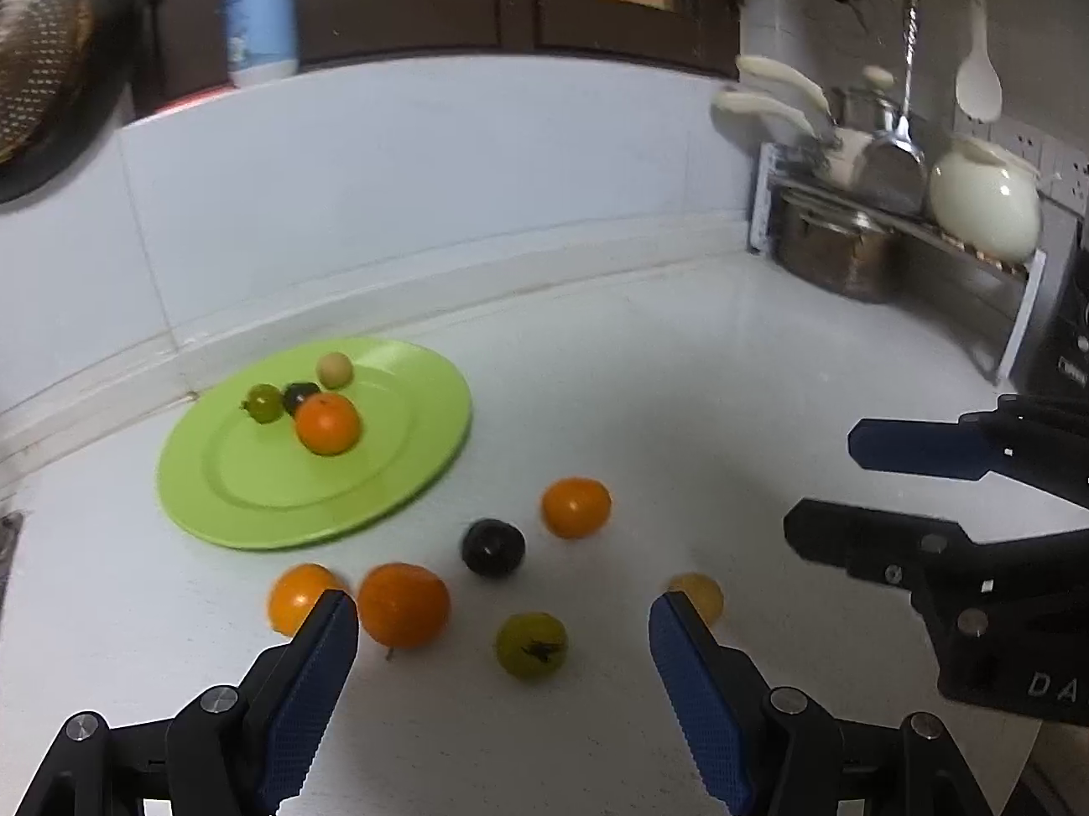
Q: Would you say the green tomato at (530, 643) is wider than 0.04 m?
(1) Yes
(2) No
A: 2
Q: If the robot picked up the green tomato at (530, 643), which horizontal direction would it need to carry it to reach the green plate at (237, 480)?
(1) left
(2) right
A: 1
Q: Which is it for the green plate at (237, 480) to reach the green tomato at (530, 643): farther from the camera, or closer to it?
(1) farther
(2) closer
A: 2
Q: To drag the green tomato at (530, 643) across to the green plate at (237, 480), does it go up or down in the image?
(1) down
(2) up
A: 2
